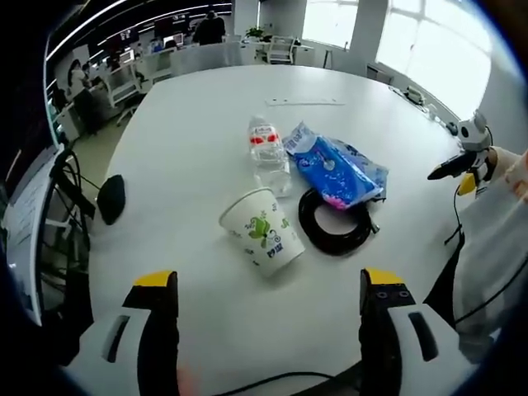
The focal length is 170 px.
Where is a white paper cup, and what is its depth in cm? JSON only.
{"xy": [256, 222], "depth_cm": 16.7}
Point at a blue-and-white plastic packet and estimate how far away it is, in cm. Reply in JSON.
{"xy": [328, 169], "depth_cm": 25.7}
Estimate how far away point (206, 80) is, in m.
0.595
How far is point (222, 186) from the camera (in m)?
0.265
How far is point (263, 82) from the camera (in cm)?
57.5
